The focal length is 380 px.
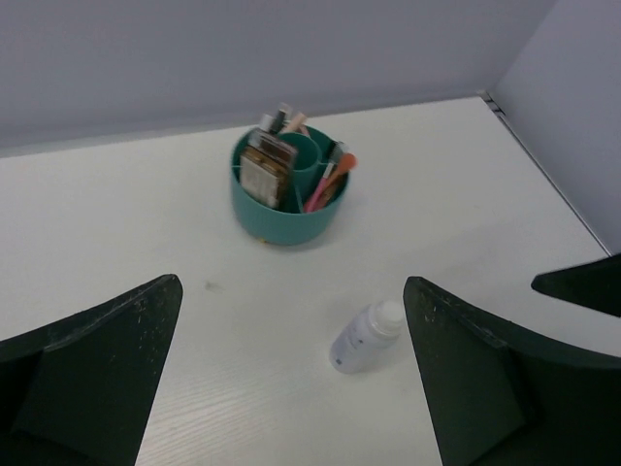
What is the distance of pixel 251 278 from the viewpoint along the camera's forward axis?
0.48 meters

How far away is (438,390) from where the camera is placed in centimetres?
11.2

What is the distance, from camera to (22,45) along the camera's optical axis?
43.8cm

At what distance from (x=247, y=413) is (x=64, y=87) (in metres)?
0.47

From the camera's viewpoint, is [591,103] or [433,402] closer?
[433,402]

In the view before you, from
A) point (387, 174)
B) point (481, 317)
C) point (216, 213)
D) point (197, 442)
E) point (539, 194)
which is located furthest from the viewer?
point (539, 194)

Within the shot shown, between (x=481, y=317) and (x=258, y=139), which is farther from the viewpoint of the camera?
(x=258, y=139)

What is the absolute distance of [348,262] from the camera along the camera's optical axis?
522 millimetres

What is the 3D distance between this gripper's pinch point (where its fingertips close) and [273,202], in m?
0.28

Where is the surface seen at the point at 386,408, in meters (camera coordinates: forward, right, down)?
(0.432, 0.091, 0.194)

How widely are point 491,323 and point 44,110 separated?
2.022 ft

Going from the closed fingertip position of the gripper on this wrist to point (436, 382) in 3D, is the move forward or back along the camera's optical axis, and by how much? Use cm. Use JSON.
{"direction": "back", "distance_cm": 3.5}

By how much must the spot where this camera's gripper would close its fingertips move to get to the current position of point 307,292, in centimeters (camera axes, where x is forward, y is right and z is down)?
(33.8, 0.6, 5.2)

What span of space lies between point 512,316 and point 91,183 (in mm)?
609

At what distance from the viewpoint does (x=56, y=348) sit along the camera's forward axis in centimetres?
7.7

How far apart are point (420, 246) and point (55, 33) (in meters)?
0.54

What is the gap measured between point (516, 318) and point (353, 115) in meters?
0.42

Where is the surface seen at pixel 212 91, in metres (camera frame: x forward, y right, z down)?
(0.583, -0.145, -0.227)

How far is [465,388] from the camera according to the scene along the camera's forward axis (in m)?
0.09

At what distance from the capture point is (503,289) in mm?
545

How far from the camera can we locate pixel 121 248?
47.3 cm

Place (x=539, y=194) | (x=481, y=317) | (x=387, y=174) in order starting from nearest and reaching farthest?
(x=481, y=317) → (x=387, y=174) → (x=539, y=194)

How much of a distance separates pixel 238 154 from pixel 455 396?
42.1 cm

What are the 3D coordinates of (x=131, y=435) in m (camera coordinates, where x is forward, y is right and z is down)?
(0.109, -0.051, 0.057)

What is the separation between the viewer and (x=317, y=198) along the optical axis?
483 mm

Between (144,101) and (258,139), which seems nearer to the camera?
(258,139)

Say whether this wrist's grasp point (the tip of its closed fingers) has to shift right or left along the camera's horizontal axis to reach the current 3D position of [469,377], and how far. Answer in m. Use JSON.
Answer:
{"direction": "right", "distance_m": 0.044}
